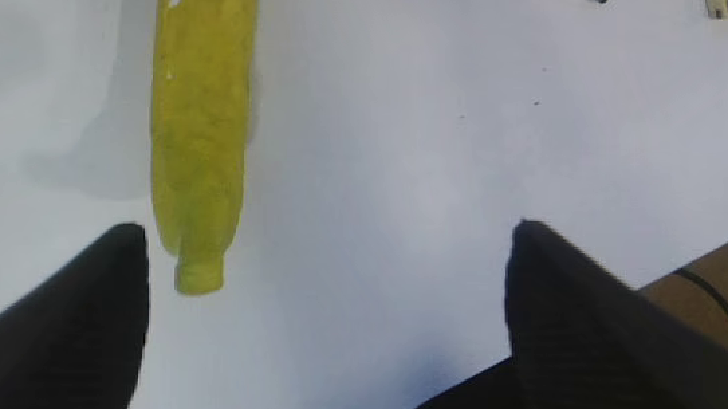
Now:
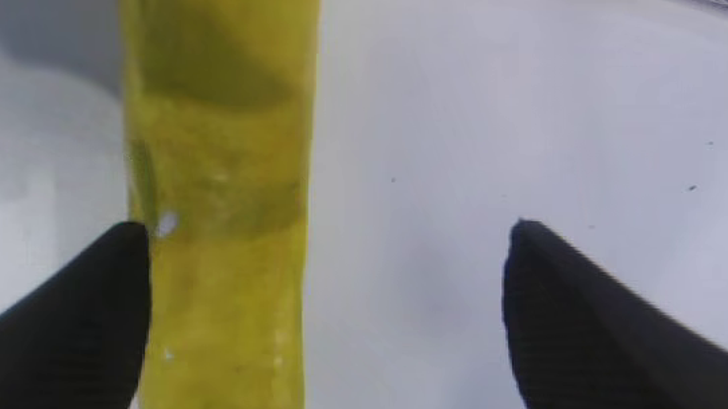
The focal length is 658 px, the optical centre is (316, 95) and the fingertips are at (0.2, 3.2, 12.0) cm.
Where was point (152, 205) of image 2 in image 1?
out of view
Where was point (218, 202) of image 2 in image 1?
out of view
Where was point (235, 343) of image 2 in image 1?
[207, 73]
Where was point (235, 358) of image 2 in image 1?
[206, 82]
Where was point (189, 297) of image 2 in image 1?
[183, 42]
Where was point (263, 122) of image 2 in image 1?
out of view
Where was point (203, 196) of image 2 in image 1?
out of view
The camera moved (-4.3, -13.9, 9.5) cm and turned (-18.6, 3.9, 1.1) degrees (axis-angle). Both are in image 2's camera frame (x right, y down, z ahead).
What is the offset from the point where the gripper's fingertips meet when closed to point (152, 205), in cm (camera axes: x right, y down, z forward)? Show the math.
Same point in image 1: out of view, so can't triangulate
Depth by eye: about 12.8 cm
Right of the camera = (x - centre x) * depth / focal length = (152 - 316) * 12.8 / 658 = -3.2 cm
Down from the camera = (y - centre y) * depth / focal length = (205 - 95) * 12.8 / 658 = 2.1 cm
From the fingertips = (right, down, depth) - fingertips = (-3.2, 2.1, 12.8) - (0.2, 3.2, 12.0) = (-3.4, -1.1, 0.8) cm
If I closed now, would that point be between the fingertips? maybe
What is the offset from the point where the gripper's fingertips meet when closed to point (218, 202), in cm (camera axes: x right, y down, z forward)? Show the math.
Same point in image 1: out of view, so can't triangulate
Depth by eye: about 12.7 cm
Right of the camera = (x - centre x) * depth / focal length = (218 - 316) * 12.7 / 658 = -1.9 cm
Down from the camera = (y - centre y) * depth / focal length = (202 - 95) * 12.7 / 658 = 2.1 cm
From the fingertips = (right, down, depth) - fingertips = (-1.9, 2.1, 12.7) - (0.2, 3.2, 12.0) = (-2.1, -1.1, 0.7) cm
If I closed now, would that point be between the fingertips? maybe
